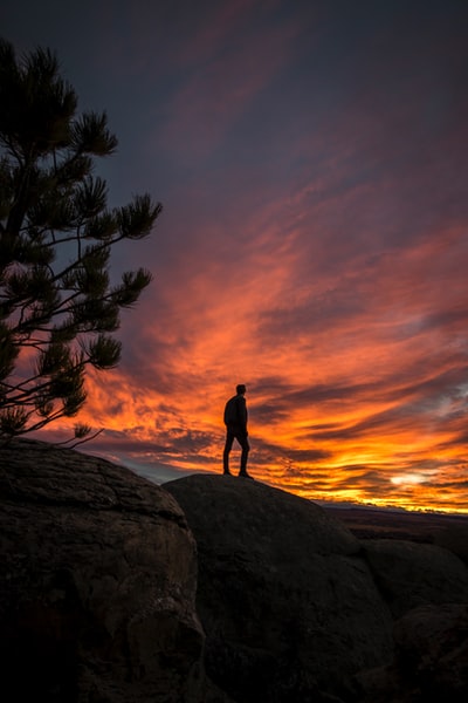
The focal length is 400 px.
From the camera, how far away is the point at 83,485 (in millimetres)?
5660

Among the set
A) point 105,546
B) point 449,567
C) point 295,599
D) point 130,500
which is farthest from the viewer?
point 449,567

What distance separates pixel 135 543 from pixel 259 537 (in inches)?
151

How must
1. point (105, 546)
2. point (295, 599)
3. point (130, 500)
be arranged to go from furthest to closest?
point (295, 599)
point (130, 500)
point (105, 546)

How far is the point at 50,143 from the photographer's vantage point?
716 cm

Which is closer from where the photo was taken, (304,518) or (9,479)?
(9,479)

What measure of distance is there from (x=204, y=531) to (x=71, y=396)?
3828 mm

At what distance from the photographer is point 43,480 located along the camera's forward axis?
5.48m

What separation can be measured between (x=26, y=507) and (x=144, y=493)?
1672 mm

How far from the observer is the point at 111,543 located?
5000 millimetres

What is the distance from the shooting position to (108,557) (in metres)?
4.84

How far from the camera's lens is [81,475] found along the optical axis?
5.87m

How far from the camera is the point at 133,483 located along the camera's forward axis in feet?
20.6

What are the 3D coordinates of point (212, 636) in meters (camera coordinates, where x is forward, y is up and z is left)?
(6.91, -4.90, 0.37)

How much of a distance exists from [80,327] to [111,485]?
379cm

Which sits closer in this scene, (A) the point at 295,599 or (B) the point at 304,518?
(A) the point at 295,599

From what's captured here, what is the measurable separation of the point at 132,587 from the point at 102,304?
5.32 meters

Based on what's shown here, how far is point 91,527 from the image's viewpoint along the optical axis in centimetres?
509

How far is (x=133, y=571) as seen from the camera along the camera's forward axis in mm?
4930

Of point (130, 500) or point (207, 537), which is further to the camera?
point (207, 537)

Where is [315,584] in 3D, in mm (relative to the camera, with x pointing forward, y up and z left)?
(7730, -4473, -1566)

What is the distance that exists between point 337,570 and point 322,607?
3.11 feet

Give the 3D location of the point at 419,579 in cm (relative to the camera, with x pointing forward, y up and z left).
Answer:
(874, -496, -404)
